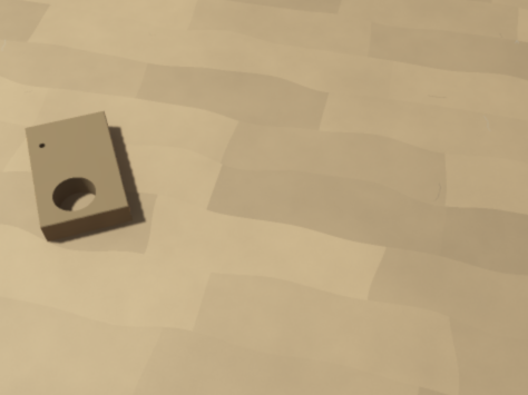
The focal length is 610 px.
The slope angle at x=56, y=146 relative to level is 0 deg.
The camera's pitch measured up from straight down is 38 deg.
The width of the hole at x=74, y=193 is 2.6 centimeters.
